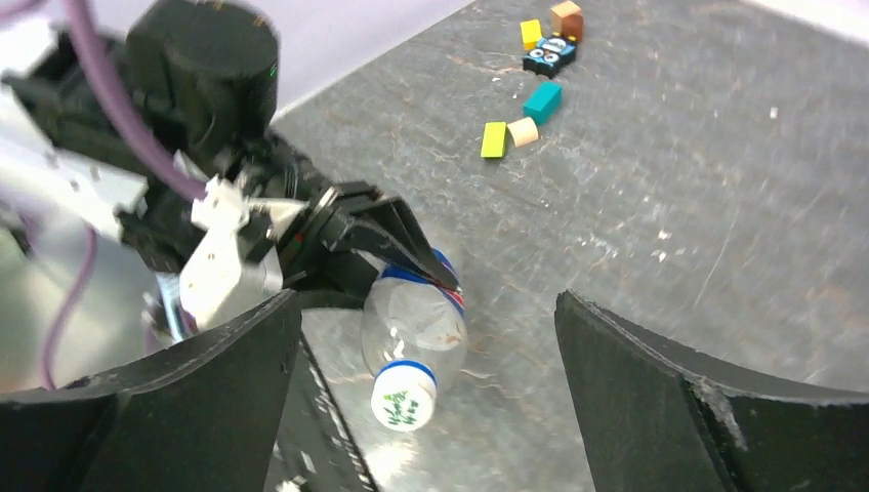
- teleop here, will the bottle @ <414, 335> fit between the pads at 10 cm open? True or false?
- True.
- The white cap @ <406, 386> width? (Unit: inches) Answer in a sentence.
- The true width of the white cap @ <406, 386> is 1.1 in.
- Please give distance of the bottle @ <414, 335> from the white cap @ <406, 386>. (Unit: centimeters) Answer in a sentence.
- The Euclidean distance from the bottle @ <414, 335> to the white cap @ <406, 386> measures 4.4 cm.
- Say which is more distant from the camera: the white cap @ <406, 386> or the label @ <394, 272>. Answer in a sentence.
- Of the white cap @ <406, 386> and the label @ <394, 272>, the more remote from the camera is the label.
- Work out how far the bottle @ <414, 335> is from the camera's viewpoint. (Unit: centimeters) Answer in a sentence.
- The range from the camera to the bottle @ <414, 335> is 24.3 cm.
